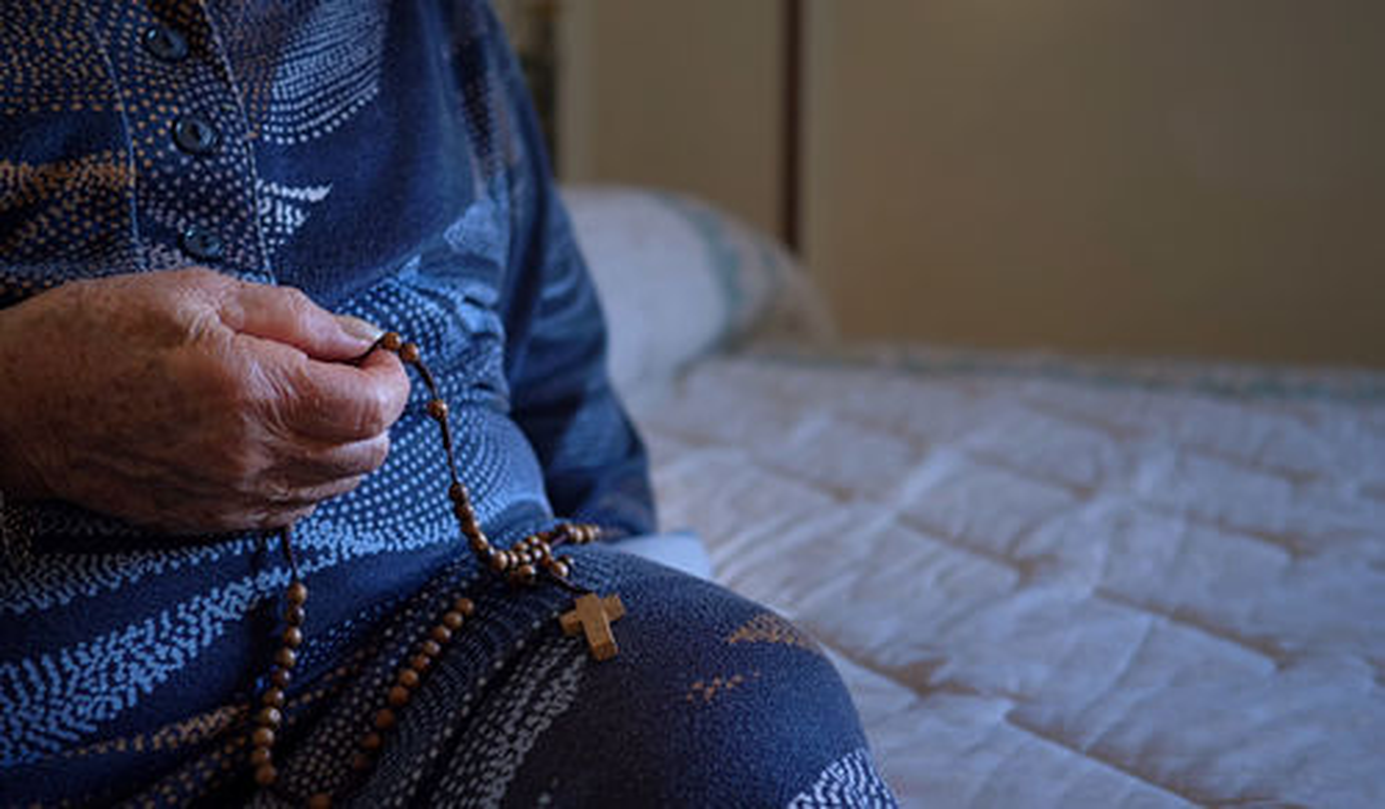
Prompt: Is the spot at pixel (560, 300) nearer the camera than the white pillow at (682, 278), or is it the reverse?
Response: The spot at pixel (560, 300).

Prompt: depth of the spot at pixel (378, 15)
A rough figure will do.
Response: About 83 cm.

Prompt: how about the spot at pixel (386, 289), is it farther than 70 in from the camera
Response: No.

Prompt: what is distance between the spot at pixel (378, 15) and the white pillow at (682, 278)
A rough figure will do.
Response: About 104 cm.

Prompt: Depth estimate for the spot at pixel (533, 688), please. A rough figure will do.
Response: About 66 cm.

